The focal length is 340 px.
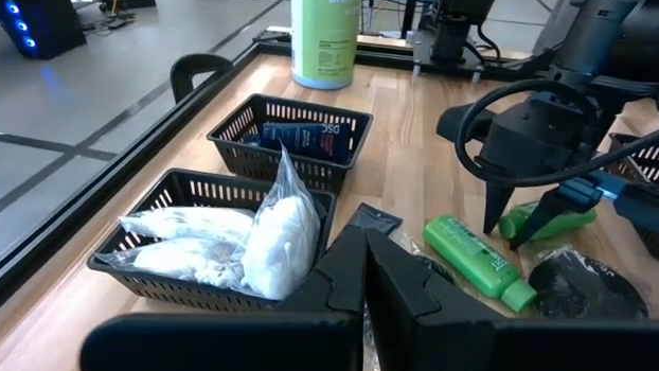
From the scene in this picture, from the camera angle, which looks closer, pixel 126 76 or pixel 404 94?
pixel 404 94

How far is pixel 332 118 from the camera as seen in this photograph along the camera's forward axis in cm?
41.3

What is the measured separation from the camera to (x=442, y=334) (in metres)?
0.05

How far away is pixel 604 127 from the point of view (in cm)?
24.9

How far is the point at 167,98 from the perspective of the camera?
7.895 ft

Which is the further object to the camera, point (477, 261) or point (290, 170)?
point (477, 261)

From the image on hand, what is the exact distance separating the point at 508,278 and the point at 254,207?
0.22m

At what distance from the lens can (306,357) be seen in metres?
0.04

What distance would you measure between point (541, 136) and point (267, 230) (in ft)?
0.63

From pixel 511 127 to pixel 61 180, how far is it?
2.06 metres

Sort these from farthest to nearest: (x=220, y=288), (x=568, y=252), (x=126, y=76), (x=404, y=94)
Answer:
(x=126, y=76) → (x=404, y=94) → (x=568, y=252) → (x=220, y=288)

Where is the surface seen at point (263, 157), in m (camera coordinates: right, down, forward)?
(-0.067, -0.028, 0.346)

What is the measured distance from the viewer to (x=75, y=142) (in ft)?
6.40

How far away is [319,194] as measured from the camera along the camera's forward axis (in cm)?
29.2

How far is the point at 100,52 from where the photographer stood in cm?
302.4

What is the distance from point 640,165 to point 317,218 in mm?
394

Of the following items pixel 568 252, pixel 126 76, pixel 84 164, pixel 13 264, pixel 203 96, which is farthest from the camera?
pixel 126 76

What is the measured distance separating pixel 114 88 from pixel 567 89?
2.91 metres

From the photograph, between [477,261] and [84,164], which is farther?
[84,164]

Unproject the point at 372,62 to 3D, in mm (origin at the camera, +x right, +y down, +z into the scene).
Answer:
(83, -239, 665)

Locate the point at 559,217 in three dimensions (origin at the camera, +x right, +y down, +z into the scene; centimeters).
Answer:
(21.5, 3.0, 31.6)

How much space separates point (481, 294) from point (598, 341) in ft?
0.89

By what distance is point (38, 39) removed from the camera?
278.9 centimetres
